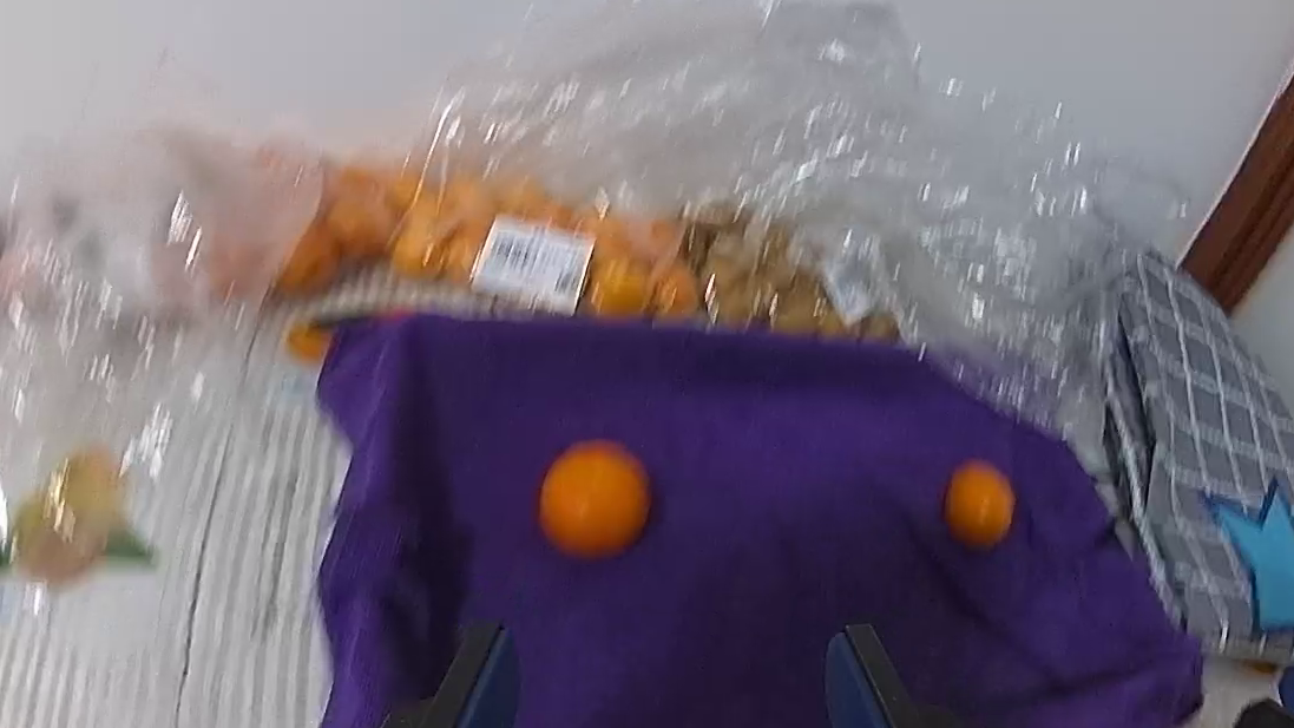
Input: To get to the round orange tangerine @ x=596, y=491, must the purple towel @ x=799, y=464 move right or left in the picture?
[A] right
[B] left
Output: B
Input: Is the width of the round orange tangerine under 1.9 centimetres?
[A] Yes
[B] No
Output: B
